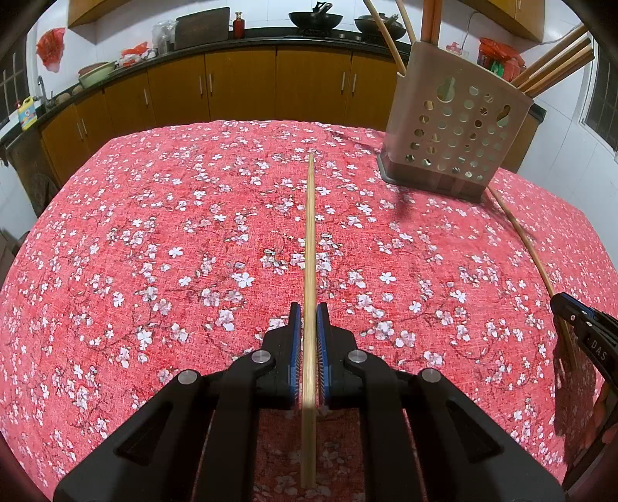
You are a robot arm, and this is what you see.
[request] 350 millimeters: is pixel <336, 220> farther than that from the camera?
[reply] no
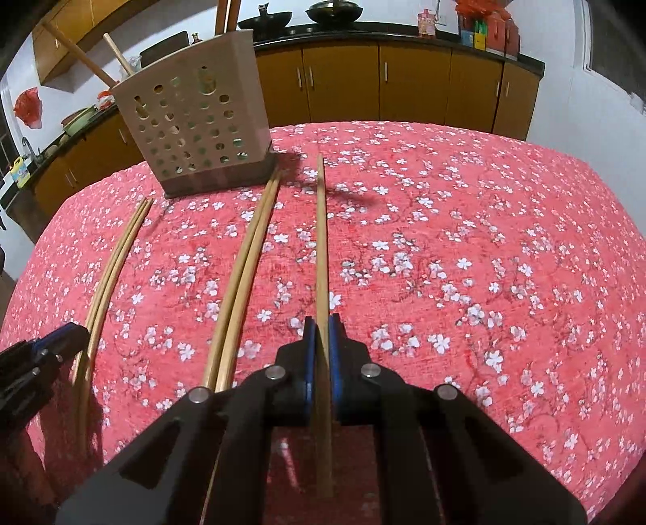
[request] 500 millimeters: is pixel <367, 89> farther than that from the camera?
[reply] yes
